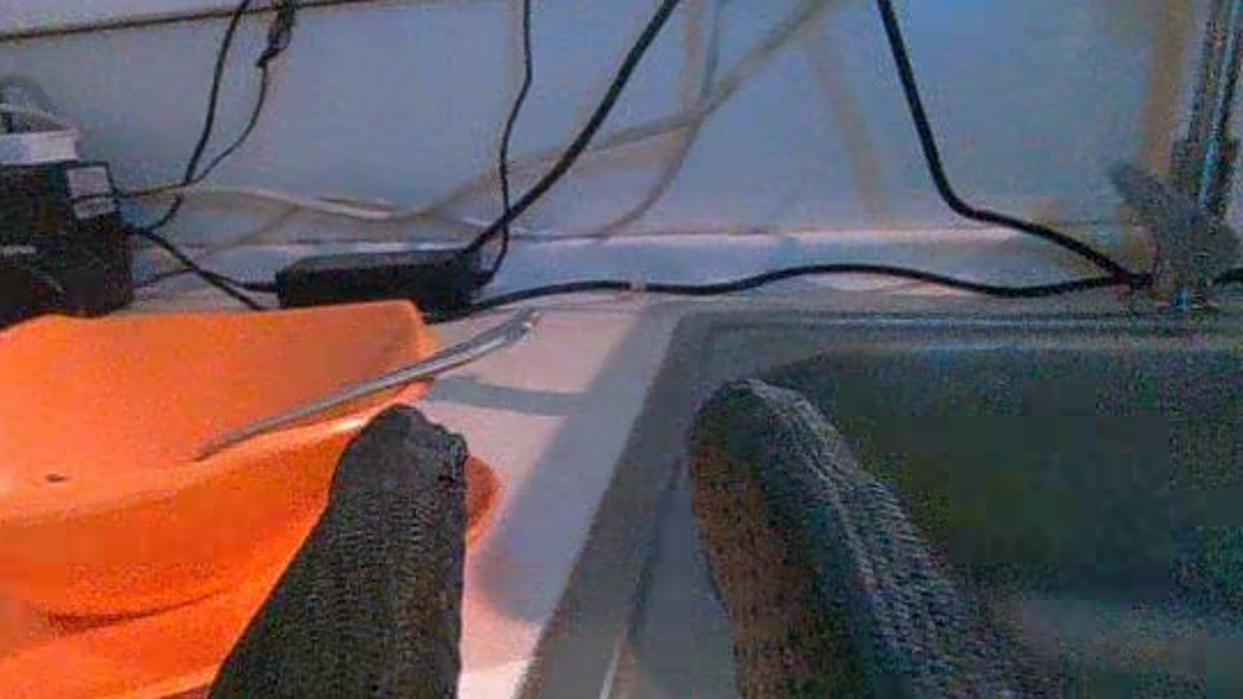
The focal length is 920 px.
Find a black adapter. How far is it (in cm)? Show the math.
Position in the image: (439, 281)
Edge pixels: (276, 281), (479, 281)
Apparent size = 479 - 276 = 203 px
True size ~ 12.9 cm
Distance = focal length * true size / apparent size = 920 * 12.9 / 203 = 58.5 cm
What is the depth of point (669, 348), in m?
0.479
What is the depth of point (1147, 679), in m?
0.436
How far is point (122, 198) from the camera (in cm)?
65.7
